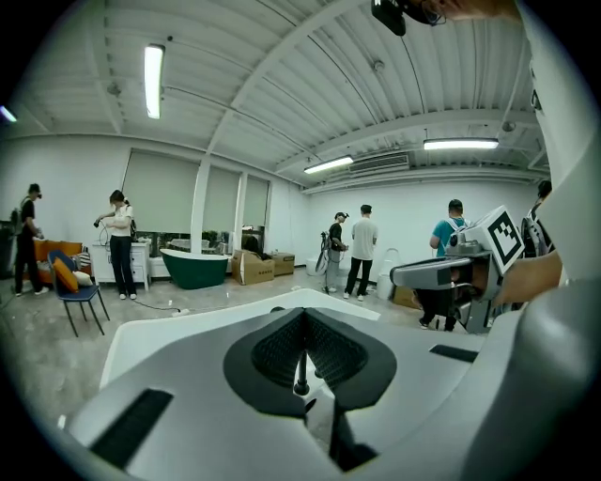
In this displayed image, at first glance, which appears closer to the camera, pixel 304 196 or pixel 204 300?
pixel 204 300

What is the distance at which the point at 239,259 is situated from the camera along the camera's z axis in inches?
103.35

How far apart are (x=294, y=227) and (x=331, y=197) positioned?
1.45m

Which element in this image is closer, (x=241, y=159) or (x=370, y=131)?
(x=370, y=131)

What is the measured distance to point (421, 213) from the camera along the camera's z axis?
255.6 cm

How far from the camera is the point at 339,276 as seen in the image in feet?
9.76

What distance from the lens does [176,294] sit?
1.72 metres

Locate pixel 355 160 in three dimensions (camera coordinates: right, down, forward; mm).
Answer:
(1063, -1585, 2515)

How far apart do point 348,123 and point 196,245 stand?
11.849ft

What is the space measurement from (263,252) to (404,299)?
3.43 metres

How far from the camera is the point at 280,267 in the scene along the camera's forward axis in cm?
337.2

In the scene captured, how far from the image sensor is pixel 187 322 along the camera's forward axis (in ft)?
2.01

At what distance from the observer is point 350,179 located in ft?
10.45

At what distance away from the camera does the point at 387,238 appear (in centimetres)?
307.9

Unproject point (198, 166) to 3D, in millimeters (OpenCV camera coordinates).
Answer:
(-2234, -1579, 2472)

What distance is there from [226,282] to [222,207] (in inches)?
66.74

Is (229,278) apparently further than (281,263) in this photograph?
No
